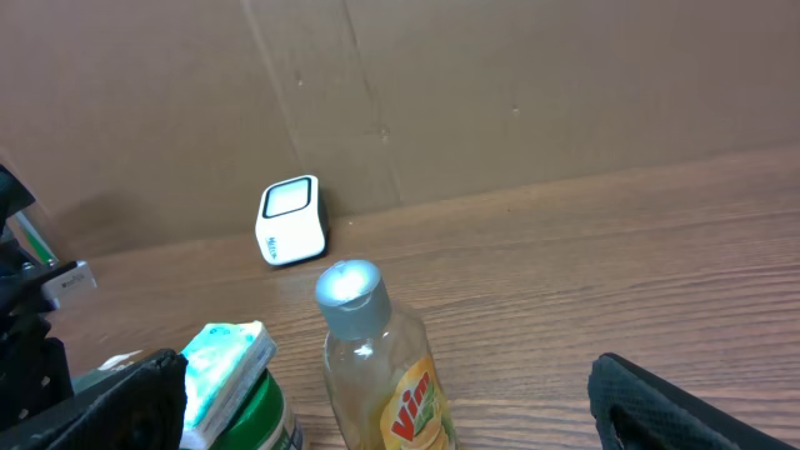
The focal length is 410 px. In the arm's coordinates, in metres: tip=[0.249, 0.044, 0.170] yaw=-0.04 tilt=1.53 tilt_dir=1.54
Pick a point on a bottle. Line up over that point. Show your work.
Bottle: pixel (381, 379)
Spot straight below the gripper: below the image
Offset right in the image: about -0.026 m
Offset up in the image: about 0.064 m
Image right, in the arm's axes = (cos(yaw), sin(yaw)) = (cos(-0.04), sin(-0.04)) = (0.999, -0.040)
Image up, in the arm's axes = (-sin(yaw), cos(yaw)) = (0.040, 0.999)
Move = offset right * image right + offset up * image up = -0.026 * (0.999, -0.040) + 0.064 * (0.040, 0.999) = (-0.023, 0.065) m
New position = tip + move = (0.249, 0.044) + (-0.023, 0.065) = (0.226, 0.109) m
Distance to move = sqrt((-0.023)^2 + 0.065^2) = 0.069 m
Lined up before the move (within 0.02 m)? 0.069 >= 0.02, so no
